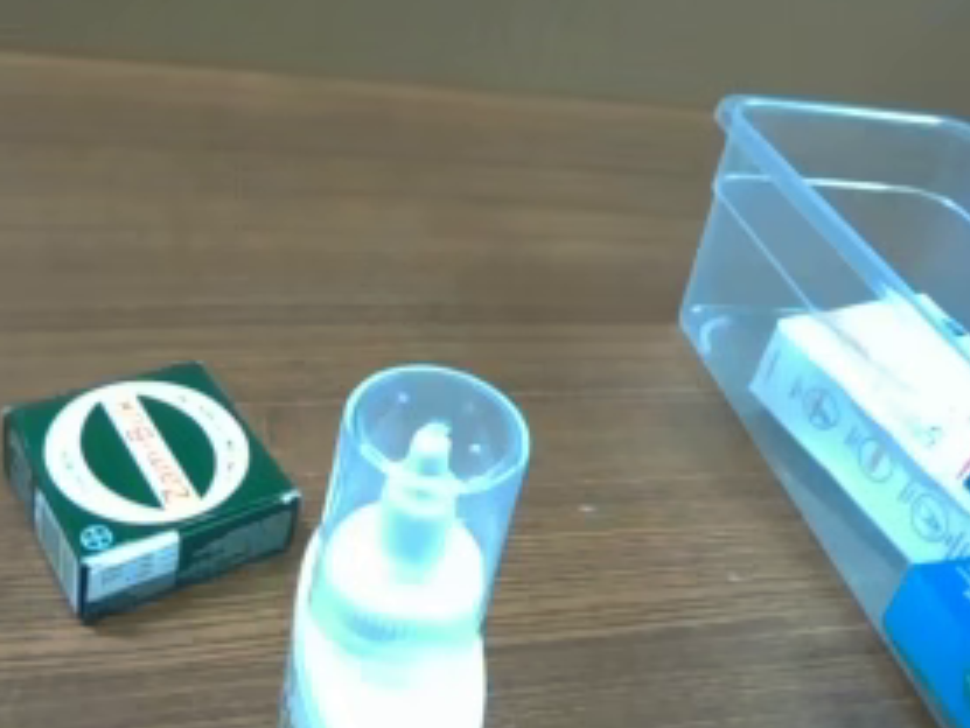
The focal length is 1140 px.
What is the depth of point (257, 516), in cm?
31.5
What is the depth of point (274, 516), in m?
0.320
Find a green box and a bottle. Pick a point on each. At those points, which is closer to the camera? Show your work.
Green box: at (148, 484), depth ≈ 31.2 cm
Bottle: at (383, 701), depth ≈ 17.9 cm
Comparison: 17.9 < 31.2
Answer: bottle
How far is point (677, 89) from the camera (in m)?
0.696
